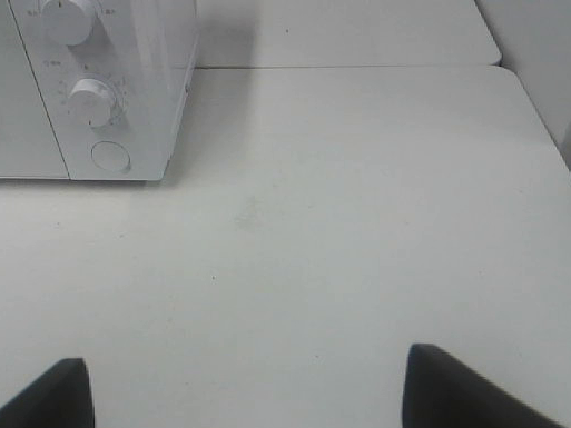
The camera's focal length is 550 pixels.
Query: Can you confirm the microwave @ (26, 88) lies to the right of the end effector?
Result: No
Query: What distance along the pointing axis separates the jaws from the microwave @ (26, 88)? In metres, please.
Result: Around 0.397 m to go.
